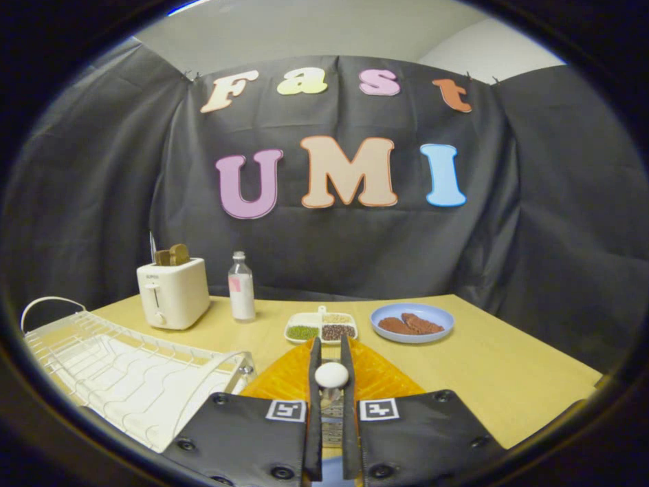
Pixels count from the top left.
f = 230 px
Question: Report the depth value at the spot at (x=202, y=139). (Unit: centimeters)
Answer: 83.1 centimeters

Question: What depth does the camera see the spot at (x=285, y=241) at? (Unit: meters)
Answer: 0.858 meters

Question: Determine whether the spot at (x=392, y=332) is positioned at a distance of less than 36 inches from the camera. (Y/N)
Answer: Y

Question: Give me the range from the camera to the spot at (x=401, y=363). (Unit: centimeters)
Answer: 32.6 centimeters

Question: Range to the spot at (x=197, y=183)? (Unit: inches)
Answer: 33.2 inches

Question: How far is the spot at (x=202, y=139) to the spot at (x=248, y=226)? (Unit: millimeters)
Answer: 554 millimeters

